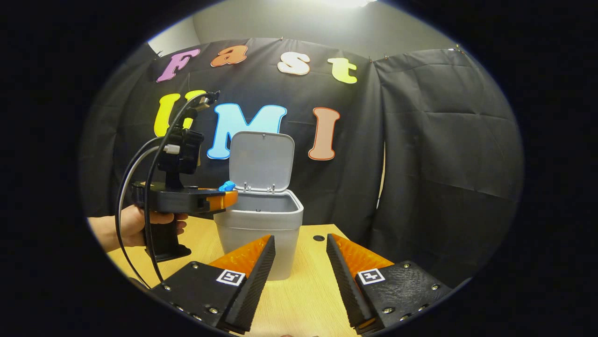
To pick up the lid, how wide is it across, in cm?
19

